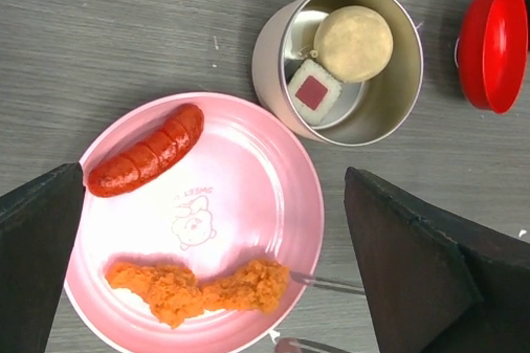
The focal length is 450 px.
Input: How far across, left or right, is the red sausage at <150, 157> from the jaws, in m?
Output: 0.045 to the left
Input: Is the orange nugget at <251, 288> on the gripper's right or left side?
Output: right
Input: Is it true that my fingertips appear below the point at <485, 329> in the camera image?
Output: no
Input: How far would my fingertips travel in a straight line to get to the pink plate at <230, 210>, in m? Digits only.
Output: 0.214
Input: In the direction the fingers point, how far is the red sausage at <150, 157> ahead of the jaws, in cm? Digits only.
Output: 9.8
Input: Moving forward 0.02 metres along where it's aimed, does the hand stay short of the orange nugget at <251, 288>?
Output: yes
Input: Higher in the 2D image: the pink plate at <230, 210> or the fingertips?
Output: the fingertips
